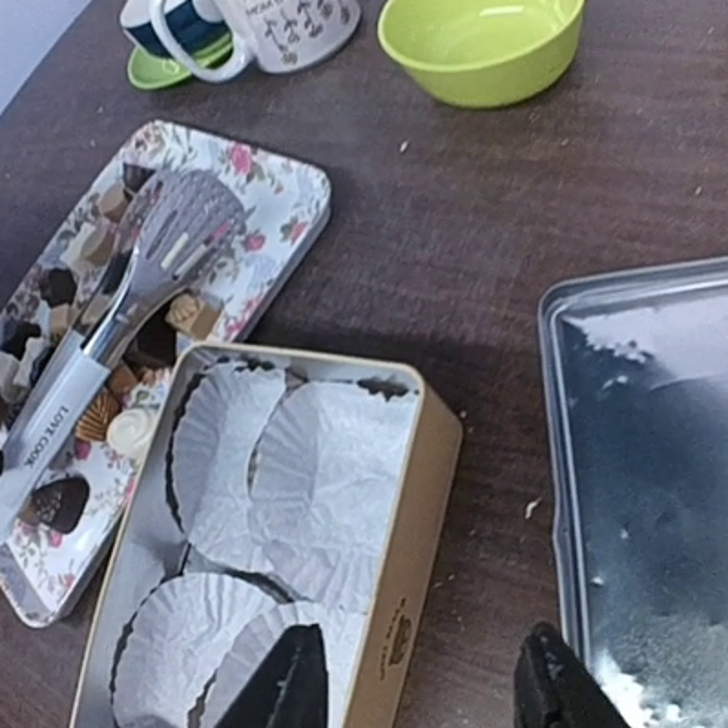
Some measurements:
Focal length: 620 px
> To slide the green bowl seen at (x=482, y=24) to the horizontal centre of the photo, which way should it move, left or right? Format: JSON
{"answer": "left"}
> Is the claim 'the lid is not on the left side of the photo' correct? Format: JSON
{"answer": "yes"}
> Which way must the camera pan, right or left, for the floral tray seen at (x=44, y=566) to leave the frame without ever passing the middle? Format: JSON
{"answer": "right"}
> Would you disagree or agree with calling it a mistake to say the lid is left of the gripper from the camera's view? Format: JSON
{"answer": "agree"}
